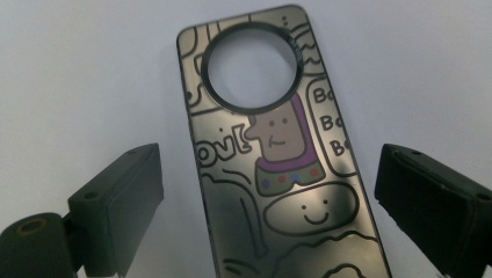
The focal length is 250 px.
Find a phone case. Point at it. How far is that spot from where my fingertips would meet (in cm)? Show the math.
Where the fingertips would meet: at (265, 153), depth ≈ 11.2 cm
Phone case: at (291, 221), depth ≈ 11.9 cm
Forward = object depth − fingertip depth = 11.9 − 11.2 = 0.7 cm
Right of the fingertips ≈ 1.3 cm
Down from the fingertips ≈ 3.3 cm
Straight-line distance = √(forward² + right² + down²) = √(0.7² + 1.3² + 3.3²) = 3.6 cm
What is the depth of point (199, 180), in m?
0.127
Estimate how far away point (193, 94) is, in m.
0.136
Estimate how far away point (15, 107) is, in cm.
15.3
